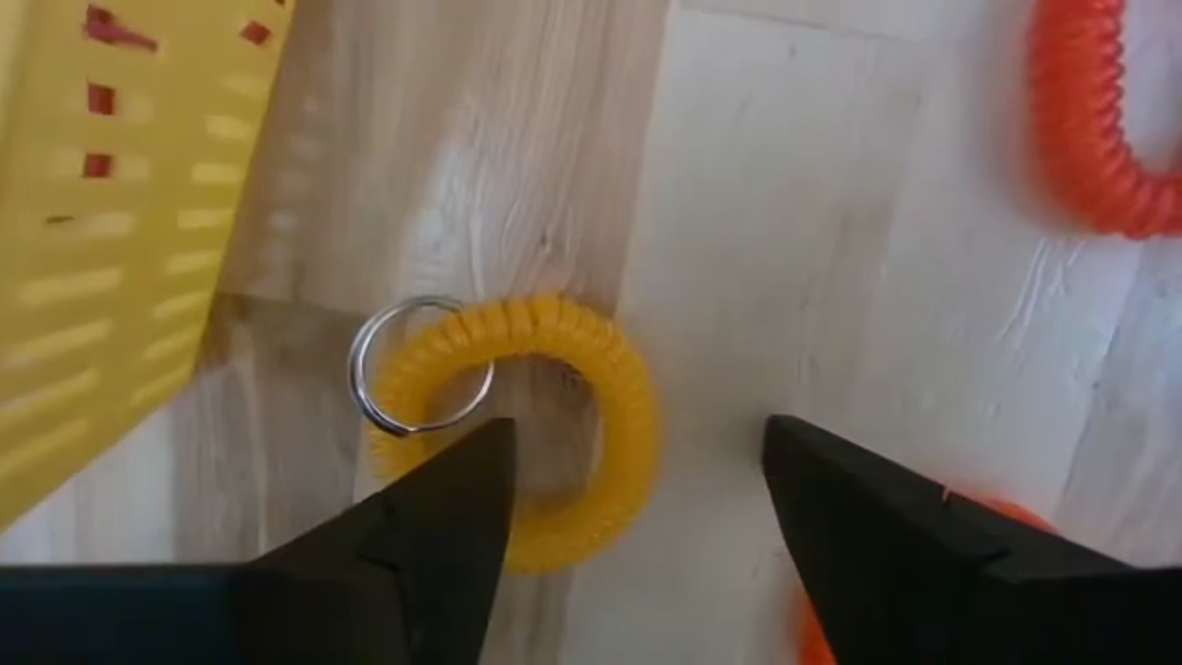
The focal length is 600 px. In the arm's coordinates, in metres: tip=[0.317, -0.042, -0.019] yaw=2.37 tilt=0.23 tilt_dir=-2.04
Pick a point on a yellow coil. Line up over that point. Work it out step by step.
Yellow coil: at (547, 326)
Where the gripper would land: (650, 442)
Gap right in the image ≈ -0.017 m
Gap up in the image ≈ 0.023 m
Image right, in the arm's axes = (cos(yaw), sin(yaw)) = (cos(2.37), sin(2.37)) = (-0.717, 0.697)
Image up, in the arm's axes = (-sin(yaw), cos(yaw)) = (-0.697, -0.717)
Move = gap right * image right + gap up * image up = -0.017 * (-0.717, 0.697) + 0.023 * (-0.697, -0.717) = (-0.004, -0.028) m
New position = tip + move = (0.317, -0.042) + (-0.004, -0.028) = (0.313, -0.070) m
Length of the move = sqrt((-0.004)^2 + (-0.028)^2) = 0.028 m
Lined up to begin with (within 0.02 m)? 0.028 >= 0.02, so no
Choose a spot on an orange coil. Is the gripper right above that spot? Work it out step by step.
Orange coil: at (1121, 196)
Where the gripper would land: (650, 442)
Gap right in the image ≈ 0.071 m
Gap up in the image ≈ 0.042 m
Image right, in the arm's axes = (cos(yaw), sin(yaw)) = (cos(2.37), sin(2.37)) = (-0.717, 0.697)
Image up, in the arm's axes = (-sin(yaw), cos(yaw)) = (-0.697, -0.717)
Move = gap right * image right + gap up * image up = 0.071 * (-0.717, 0.697) + 0.042 * (-0.697, -0.717) = (-0.080, 0.019) m
New position = tip + move = (0.317, -0.042) + (-0.080, 0.019) = (0.237, -0.023) m
Length of the move = sqrt((-0.080)^2 + 0.019^2) = 0.082 m
Lined up (within 0.02 m)? 0.082 >= 0.02, so no
